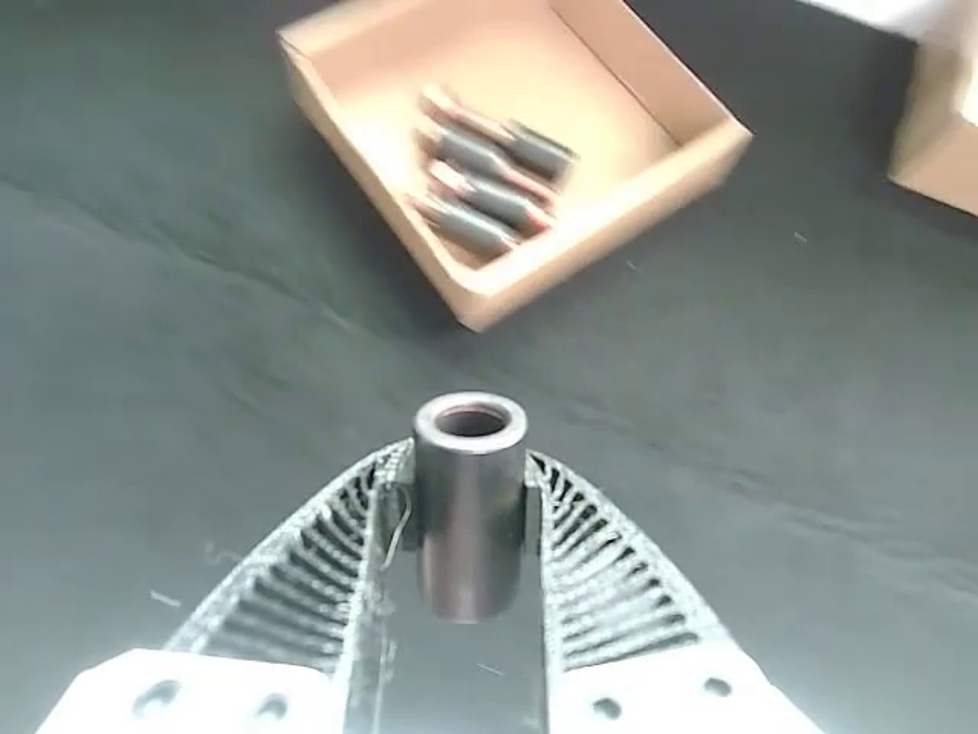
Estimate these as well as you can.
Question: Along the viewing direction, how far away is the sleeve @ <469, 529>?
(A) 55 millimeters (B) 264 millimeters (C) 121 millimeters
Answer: C

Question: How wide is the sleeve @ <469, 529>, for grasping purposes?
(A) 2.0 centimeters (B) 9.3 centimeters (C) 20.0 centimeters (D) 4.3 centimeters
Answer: A

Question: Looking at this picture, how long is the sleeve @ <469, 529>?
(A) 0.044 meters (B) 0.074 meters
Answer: A

